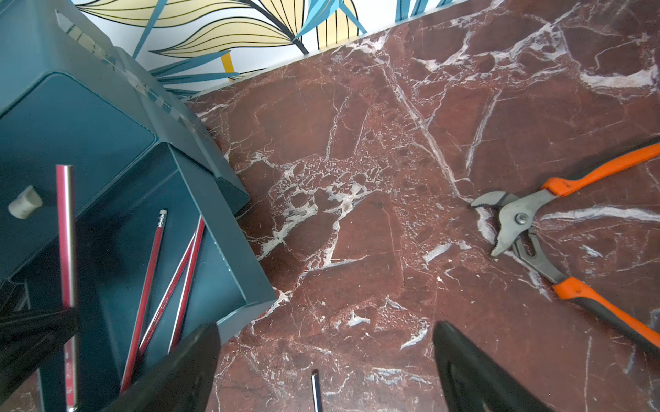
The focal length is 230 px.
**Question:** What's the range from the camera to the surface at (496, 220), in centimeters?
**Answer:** About 25.0 cm.

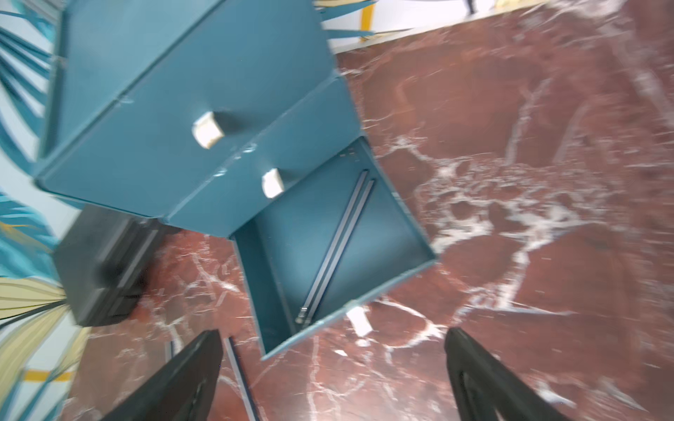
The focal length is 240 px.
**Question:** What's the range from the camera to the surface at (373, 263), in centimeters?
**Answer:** About 27.2 cm.

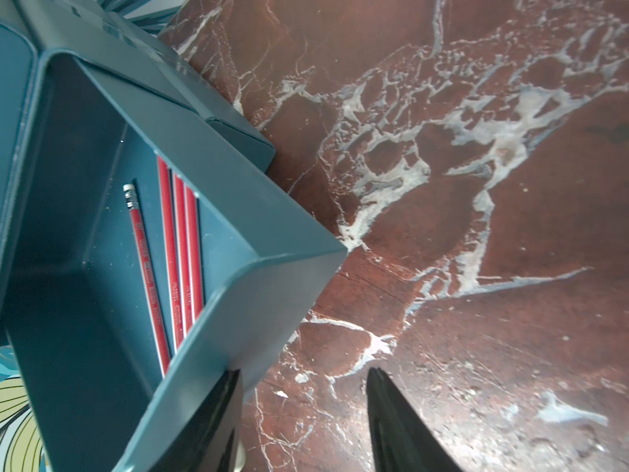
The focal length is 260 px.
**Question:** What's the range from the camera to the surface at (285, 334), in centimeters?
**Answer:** About 11.3 cm.

